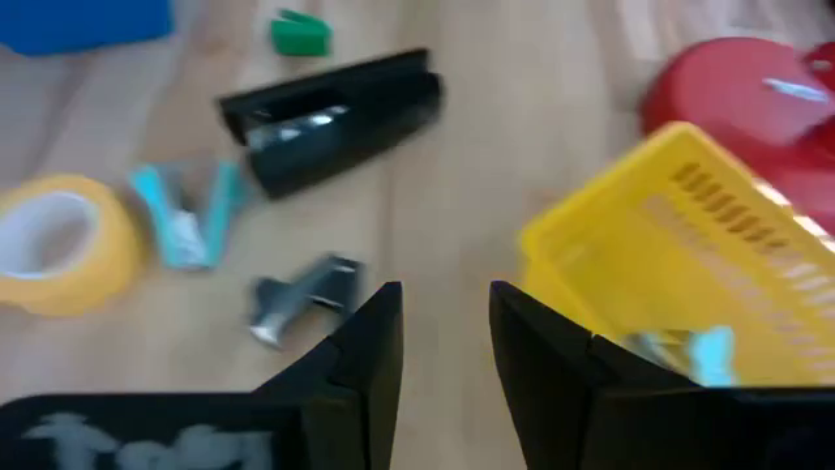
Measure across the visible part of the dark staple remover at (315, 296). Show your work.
Real span ≈ 4.8 cm
Edges: (251, 319), (358, 281)
Apparent span = √((358 - 251)² + (319 - 281)²) = 114 px
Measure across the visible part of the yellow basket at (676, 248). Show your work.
Real span ≈ 8.8 cm
Edges: (671, 329), (729, 154)
Apparent span = √((729 - 671)² + (329 - 154)²) = 184 px
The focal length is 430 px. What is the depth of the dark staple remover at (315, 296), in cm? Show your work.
Distance from the camera = focal length · real span / apparent span = 430 · 4.8 / 114 = 18.1 cm
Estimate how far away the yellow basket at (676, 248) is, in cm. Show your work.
Distance from the camera = focal length · real span / apparent span = 430 · 8.8 / 184 = 20.6 cm
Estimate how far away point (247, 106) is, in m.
0.22
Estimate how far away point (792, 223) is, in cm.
18.3
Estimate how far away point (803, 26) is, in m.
0.33
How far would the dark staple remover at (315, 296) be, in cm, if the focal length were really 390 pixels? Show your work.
Distance from the camera = focal length · real span / apparent span = 390 · 4.8 / 114 = 16.4 cm
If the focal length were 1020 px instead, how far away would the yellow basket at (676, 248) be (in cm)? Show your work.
Distance from the camera = focal length · real span / apparent span = 1020 · 8.8 / 184 = 48.8 cm
